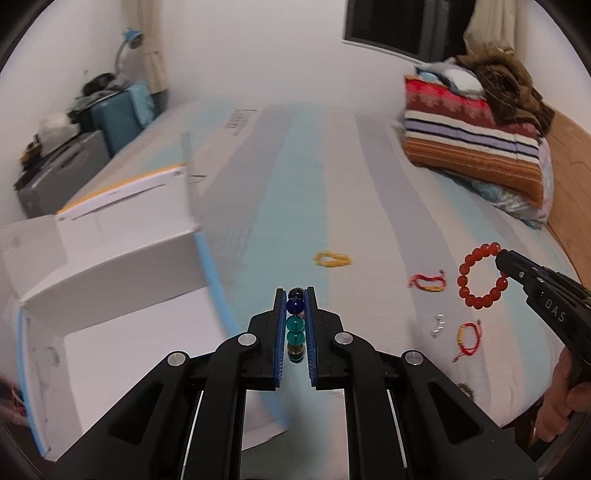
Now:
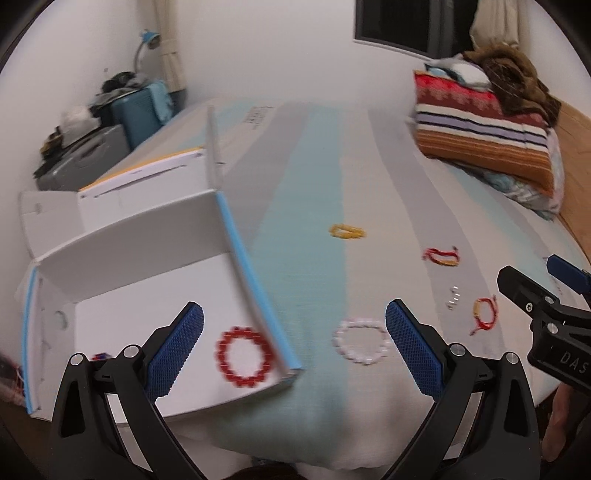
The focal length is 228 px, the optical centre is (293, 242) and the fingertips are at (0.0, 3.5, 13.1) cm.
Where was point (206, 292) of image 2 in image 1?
[191, 331]
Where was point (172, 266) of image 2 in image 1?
[156, 300]
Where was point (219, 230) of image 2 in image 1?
[199, 271]
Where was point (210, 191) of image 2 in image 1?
[189, 232]
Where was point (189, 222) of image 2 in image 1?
[170, 260]
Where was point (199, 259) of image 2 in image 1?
[182, 292]
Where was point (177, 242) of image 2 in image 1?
[158, 280]
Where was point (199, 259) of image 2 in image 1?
[182, 293]
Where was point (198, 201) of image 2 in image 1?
[176, 243]
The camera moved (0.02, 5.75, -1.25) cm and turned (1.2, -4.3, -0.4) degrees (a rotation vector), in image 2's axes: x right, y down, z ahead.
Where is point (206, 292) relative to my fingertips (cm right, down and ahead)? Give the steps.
Same point in image 1: (191, 331)
Lens distortion: too large to triangulate
Depth ≈ 30.5 cm
Right of the camera ≈ -12.5 cm
Down from the camera ≈ 7.1 cm
Offset = (right, down, depth) - fingertips = (-12.5, 7.1, 30.5) - (0.0, 3.5, 13.1) = (-12.5, 3.6, 17.4) cm
Would closing now pinch that exact spot? no
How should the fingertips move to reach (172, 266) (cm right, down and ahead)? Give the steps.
Same point in image 1: (156, 300)
Lens distortion: too large to triangulate
Depth ≈ 32.0 cm
Right of the camera ≈ -19.0 cm
Down from the camera ≈ 3.6 cm
Offset = (right, down, depth) - fingertips = (-19.0, 3.6, 32.0) - (0.0, 3.5, 13.1) = (-19.0, 0.1, 18.9) cm
Would closing now pinch that exact spot? no
